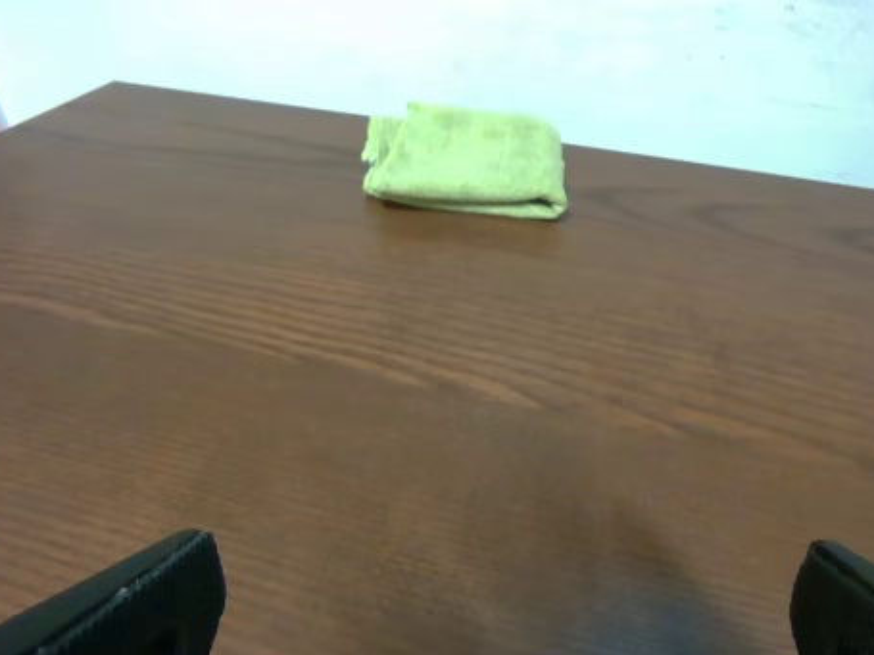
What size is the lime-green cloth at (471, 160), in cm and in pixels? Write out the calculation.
True span ≈ 16.0 cm
Opposite edges: (364, 149), (564, 170)
Apparent span = √((564 - 364)² + (170 - 149)²) = 201 px
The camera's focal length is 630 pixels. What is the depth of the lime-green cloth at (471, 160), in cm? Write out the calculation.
Distance = focal length × true span / apparent span = 630 × 16.0 / 201 = 50.1 cm
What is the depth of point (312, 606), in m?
0.238
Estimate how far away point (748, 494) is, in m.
0.290
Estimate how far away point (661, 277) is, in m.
0.425
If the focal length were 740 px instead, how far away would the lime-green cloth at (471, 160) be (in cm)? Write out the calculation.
Distance = focal length × true span / apparent span = 740 × 16.0 / 201 = 58.9 cm
